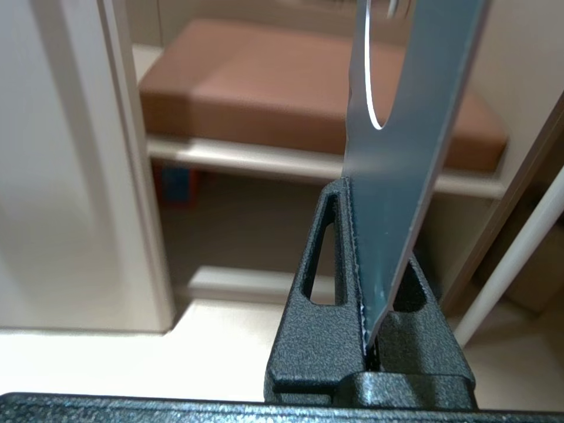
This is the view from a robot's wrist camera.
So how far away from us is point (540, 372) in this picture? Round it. around 88 centimetres
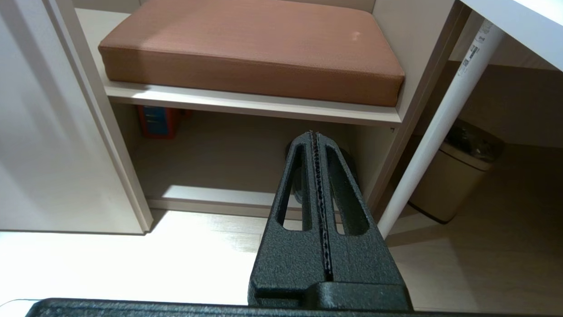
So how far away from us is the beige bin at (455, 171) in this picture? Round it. around 87 centimetres
